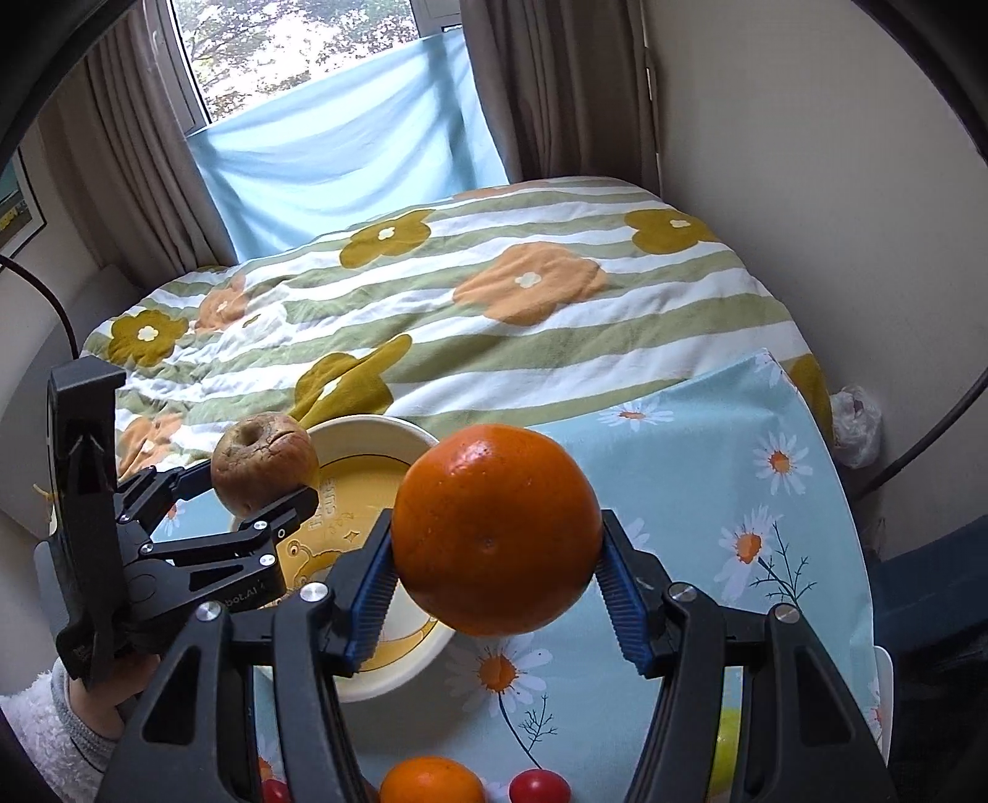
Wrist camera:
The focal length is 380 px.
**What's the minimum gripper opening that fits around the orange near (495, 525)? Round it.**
About 2 inches.

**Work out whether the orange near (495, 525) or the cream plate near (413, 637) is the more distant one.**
The cream plate, it's more distant.

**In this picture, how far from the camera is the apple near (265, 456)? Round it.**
Depth: 7 inches.

